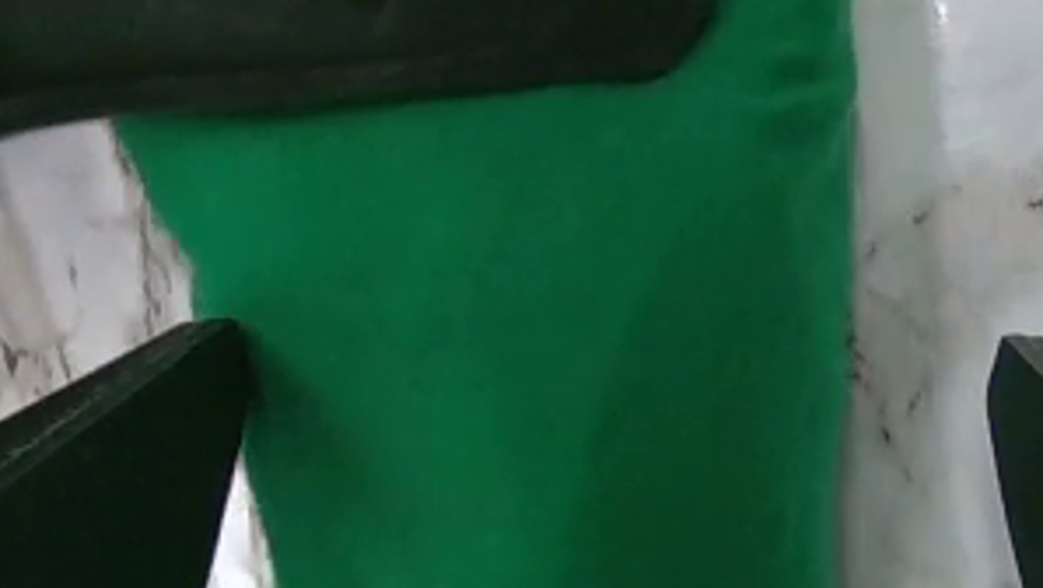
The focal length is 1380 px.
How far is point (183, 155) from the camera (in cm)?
15.5
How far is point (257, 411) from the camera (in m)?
0.154
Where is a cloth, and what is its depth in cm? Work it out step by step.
Location: (551, 320)
Edge pixels: (162, 220), (848, 220)
Size in pixels = 848 - 162 = 686 px
True size ≈ 7.9 cm
Distance from the camera = focal length · true size / size in pixels = 1380 · 7.9 / 686 = 15.9 cm
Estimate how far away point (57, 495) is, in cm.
10.7
